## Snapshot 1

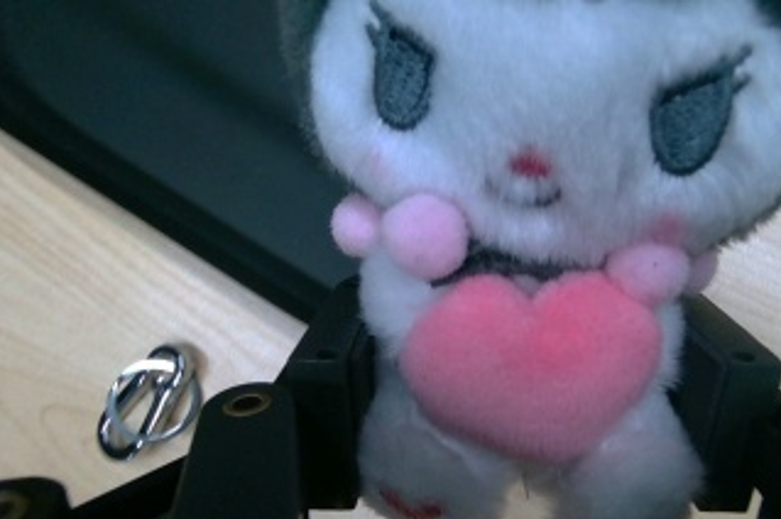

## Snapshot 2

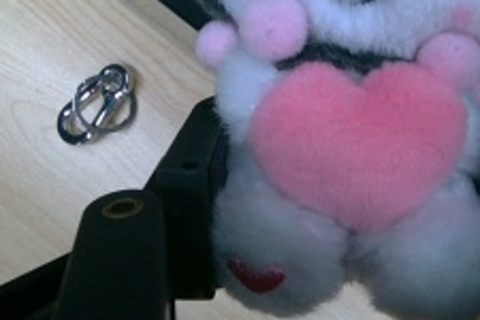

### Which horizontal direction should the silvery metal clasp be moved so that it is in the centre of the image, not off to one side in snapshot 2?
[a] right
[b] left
[a]

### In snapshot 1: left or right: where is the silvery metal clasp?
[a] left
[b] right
[a]

